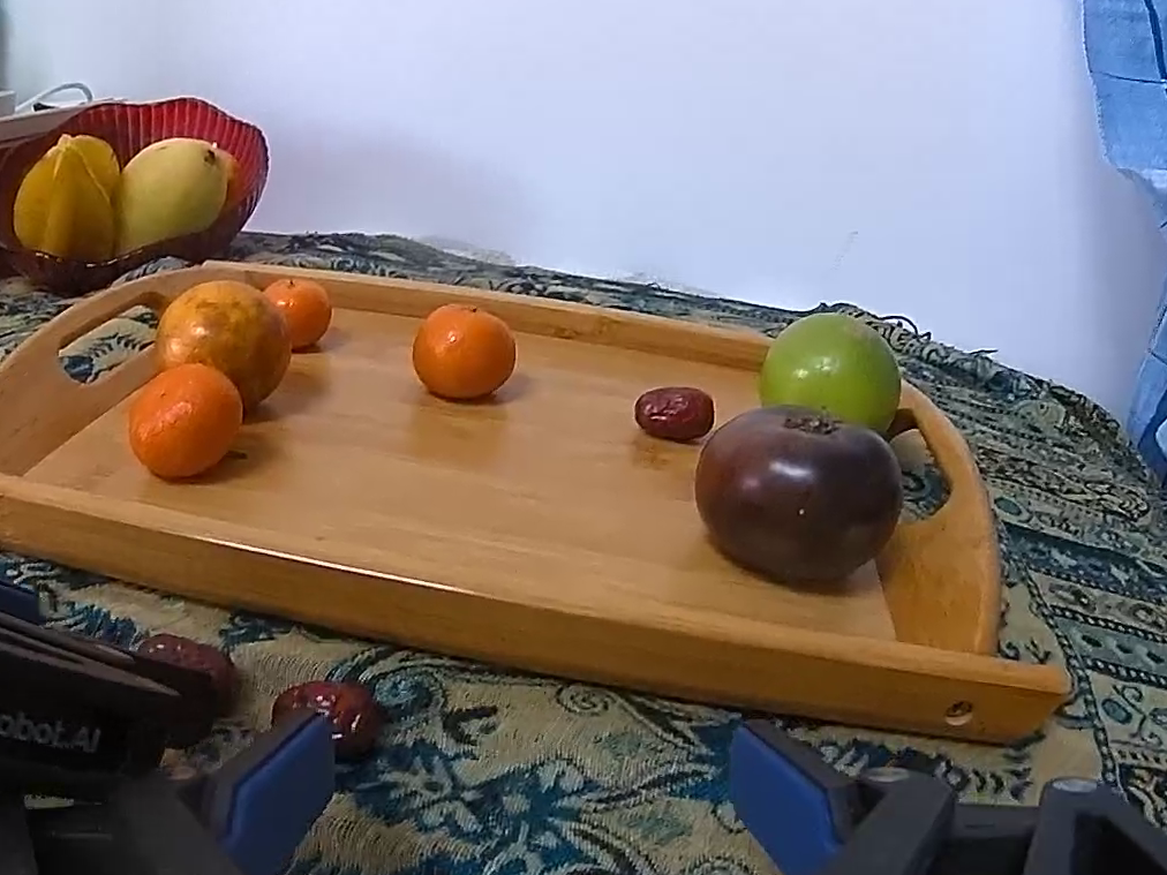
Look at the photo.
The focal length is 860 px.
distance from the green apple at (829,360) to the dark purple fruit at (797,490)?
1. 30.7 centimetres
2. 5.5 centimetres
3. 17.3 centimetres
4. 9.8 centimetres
4
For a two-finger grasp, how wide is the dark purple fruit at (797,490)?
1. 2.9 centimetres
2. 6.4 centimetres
2
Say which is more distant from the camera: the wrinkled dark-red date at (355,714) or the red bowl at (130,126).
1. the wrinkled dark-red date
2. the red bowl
2
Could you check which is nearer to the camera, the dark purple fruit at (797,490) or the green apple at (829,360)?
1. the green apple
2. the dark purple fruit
2
